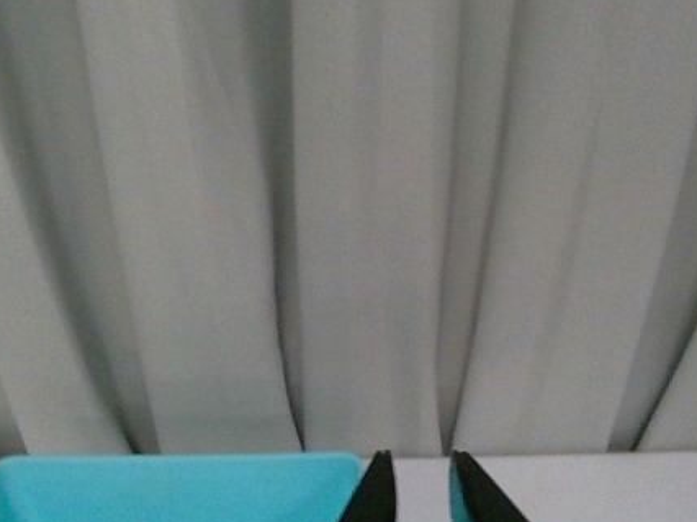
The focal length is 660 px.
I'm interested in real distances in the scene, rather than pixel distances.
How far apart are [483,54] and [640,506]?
37.2cm

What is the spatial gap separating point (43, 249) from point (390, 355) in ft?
0.831

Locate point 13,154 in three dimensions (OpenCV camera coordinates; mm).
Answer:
(-203, -64, 402)

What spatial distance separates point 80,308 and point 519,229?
0.318m

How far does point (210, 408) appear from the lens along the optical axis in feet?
1.671

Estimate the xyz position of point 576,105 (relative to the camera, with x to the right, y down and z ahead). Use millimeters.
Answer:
(134, -90, 390)

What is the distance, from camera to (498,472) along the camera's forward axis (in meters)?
0.542

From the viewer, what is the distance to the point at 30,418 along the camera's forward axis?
0.508 m

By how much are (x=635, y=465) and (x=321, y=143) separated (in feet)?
1.281

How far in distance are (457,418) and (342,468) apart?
15.4 centimetres

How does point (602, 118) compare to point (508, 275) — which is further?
point (508, 275)

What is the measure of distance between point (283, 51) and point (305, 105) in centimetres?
3.7

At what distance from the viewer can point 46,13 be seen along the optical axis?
15.35 inches

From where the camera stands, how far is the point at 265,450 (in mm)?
534

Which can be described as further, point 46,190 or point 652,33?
point 46,190

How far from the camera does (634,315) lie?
18.54 inches

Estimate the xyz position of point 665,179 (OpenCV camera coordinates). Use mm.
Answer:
(200, -51, 415)

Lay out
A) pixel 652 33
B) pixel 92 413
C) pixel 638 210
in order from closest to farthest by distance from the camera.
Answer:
pixel 652 33 → pixel 638 210 → pixel 92 413

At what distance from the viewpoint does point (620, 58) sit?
14.86 inches

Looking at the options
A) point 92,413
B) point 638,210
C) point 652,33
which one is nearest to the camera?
point 652,33

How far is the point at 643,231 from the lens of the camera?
17.09 inches

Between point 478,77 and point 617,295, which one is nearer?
point 478,77

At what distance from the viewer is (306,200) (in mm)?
420
